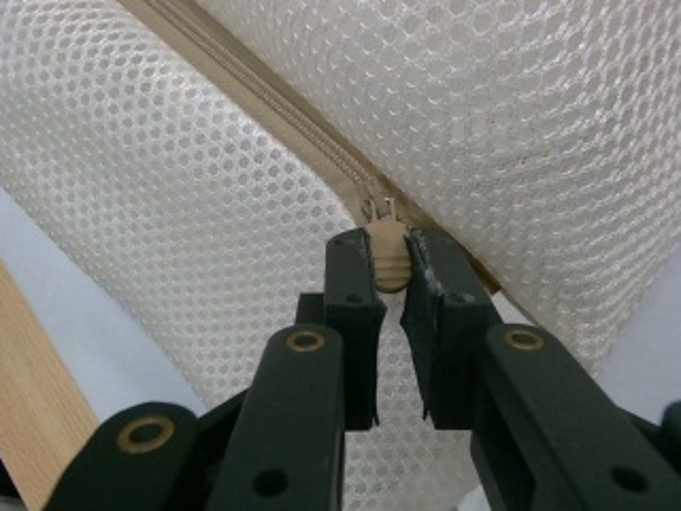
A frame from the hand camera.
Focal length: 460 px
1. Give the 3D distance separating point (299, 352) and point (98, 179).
That's roughly 90 mm.
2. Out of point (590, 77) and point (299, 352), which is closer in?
Point (299, 352) is closer to the camera.
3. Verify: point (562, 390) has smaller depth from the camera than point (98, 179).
yes
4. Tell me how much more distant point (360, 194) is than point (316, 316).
Close to 24 mm.
